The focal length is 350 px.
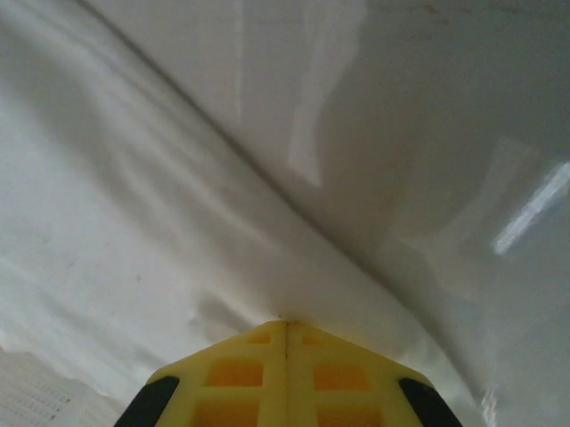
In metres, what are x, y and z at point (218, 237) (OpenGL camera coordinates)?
(-0.019, -0.007, -0.104)

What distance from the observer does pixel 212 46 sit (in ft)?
0.21

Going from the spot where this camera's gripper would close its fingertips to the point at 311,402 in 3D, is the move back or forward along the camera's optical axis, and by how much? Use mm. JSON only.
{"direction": "back", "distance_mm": 37}

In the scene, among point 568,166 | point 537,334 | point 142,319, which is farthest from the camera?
point 142,319

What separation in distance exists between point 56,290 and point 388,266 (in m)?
0.23

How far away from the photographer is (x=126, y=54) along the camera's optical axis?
0.237ft

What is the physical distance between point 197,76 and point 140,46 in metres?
0.01

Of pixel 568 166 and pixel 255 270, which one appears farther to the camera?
pixel 255 270

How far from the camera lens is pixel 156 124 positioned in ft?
0.27

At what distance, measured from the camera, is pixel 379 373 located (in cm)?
6.6

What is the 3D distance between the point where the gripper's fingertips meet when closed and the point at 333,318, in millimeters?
19

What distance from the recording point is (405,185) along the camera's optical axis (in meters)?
0.07

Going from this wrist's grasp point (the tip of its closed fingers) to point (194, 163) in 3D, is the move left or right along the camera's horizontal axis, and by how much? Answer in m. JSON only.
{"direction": "left", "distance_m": 0.023}

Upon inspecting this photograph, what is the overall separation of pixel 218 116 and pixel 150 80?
0.66 inches

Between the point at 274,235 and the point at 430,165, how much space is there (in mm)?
45

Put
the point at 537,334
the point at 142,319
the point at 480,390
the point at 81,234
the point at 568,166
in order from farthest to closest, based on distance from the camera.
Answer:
the point at 142,319 → the point at 81,234 → the point at 480,390 → the point at 537,334 → the point at 568,166

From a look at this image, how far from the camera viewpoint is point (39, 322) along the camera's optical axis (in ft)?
1.13

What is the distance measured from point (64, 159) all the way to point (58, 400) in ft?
2.00

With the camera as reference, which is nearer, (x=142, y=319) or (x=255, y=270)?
(x=255, y=270)

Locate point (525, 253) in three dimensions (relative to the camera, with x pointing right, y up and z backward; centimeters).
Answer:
(4.8, -0.8, -6.8)

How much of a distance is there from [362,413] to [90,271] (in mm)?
159

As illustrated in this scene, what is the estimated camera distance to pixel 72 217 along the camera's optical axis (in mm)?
137

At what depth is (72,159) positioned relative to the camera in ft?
0.35

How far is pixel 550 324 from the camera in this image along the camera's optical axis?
78 millimetres

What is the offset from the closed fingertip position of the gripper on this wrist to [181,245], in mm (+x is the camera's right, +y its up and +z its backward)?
(-35, 23, -23)

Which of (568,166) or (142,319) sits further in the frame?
(142,319)

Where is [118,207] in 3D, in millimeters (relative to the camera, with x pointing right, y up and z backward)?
(-55, 2, -117)
